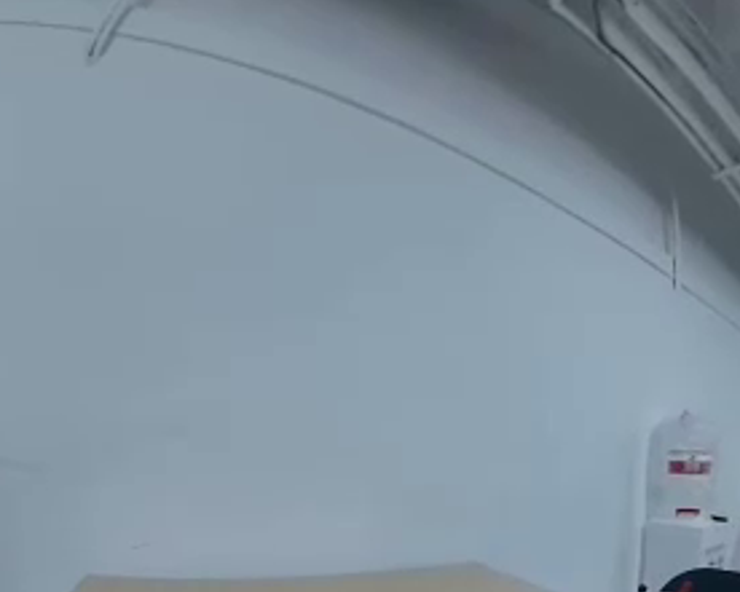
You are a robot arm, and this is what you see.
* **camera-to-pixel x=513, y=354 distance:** 1217 mm.
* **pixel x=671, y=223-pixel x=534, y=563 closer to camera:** Pixel x=534, y=563.
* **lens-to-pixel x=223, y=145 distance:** 1096 mm.
